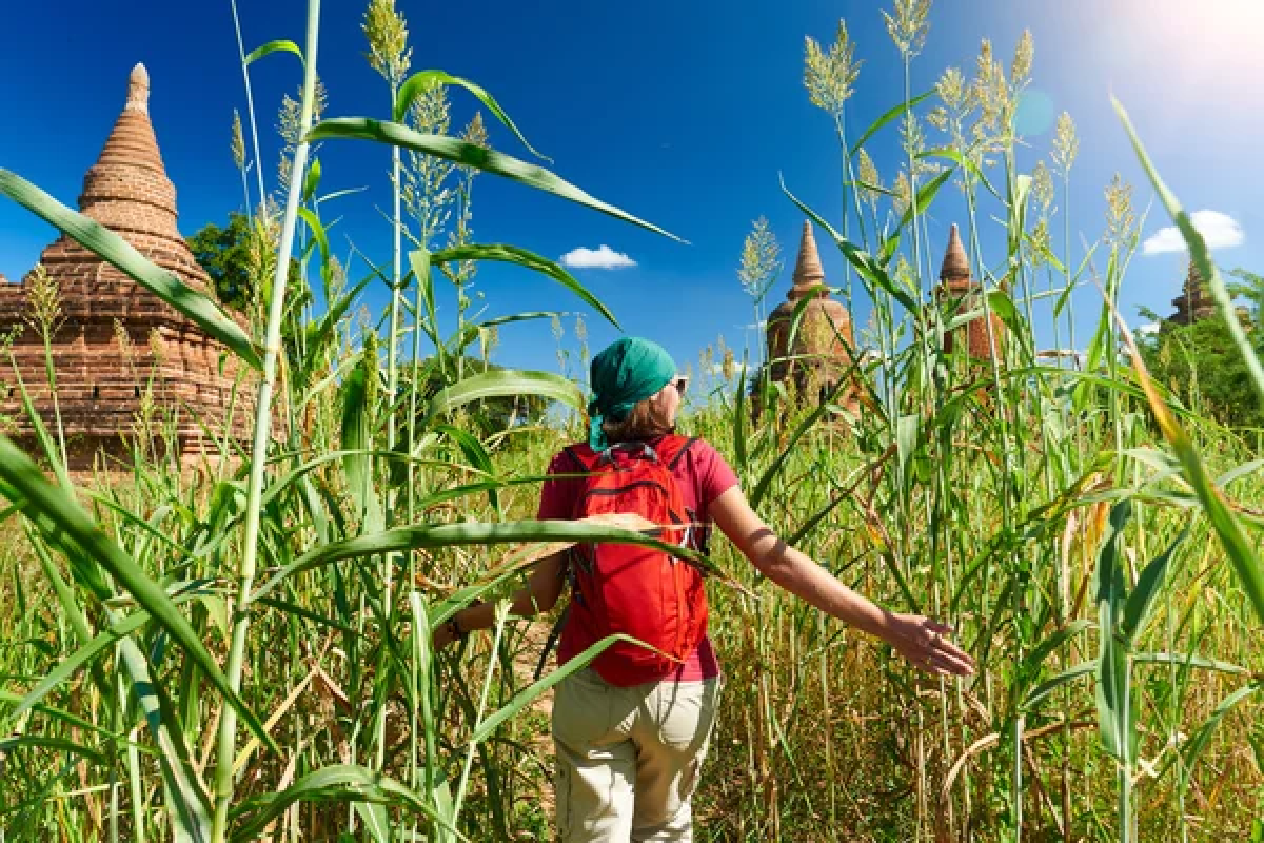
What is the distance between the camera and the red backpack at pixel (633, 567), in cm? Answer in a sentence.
Seen from the camera, the red backpack at pixel (633, 567) lies at a depth of 164.2 cm.

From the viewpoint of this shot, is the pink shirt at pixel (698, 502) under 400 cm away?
Yes

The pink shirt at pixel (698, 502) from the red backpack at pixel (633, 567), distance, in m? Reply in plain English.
Straight-line distance, the pink shirt at pixel (698, 502) to the red backpack at pixel (633, 567): 0.234 m.

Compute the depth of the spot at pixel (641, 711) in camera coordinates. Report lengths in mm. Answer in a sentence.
The spot at pixel (641, 711) is at a depth of 1741 mm.

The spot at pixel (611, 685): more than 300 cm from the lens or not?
No

